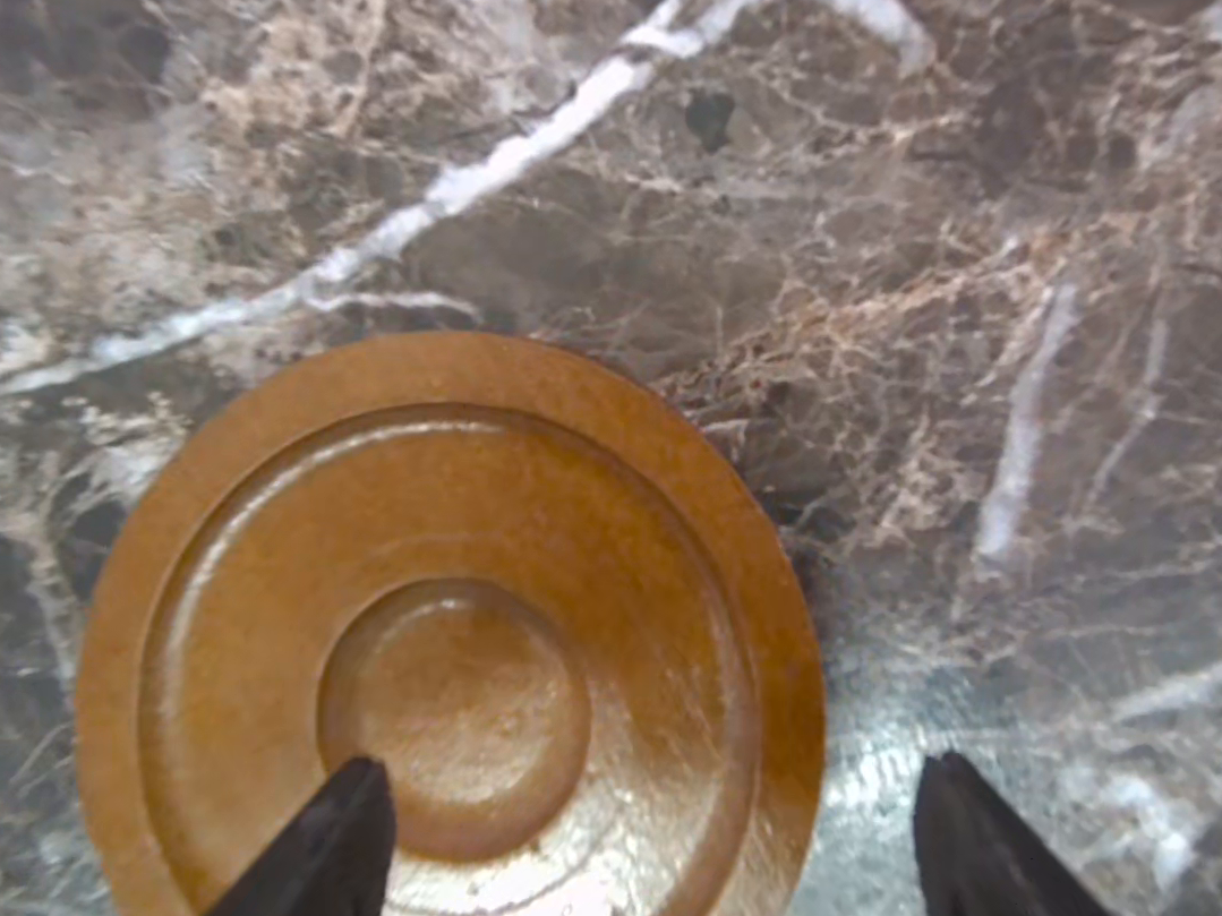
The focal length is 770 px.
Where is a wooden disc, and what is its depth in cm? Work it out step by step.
Pixel: (447, 564)
Endpoints: (77, 692), (820, 683)
Span in pixels = sqrt((820 - 77)^2 + (692 - 683)^2) = 743 px
Real span ≈ 10.8 cm
Distance from the camera = focal length * real span / span in pixels = 770 * 10.8 / 743 = 11.2 cm
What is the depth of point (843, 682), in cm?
12.4
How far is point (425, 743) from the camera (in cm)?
11.8
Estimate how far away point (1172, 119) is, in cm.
12.0
